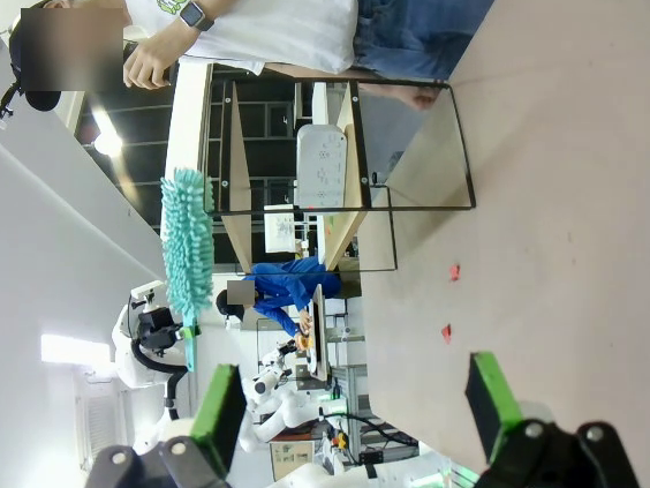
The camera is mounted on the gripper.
Report the depth value at point [36, 432].
A) 10.4 feet B) 32.7 feet C) 5.9 feet D) 18.4 feet
C

Report the depth value at point [603, 252].
A) 1.0 feet B) 1.6 feet
A

Report the depth value at point [76, 113].
A) 19.2 feet B) 34.0 feet
A

Report the depth value at point [618, 263].
A) 2.6 feet B) 0.9 feet C) 1.5 feet
B

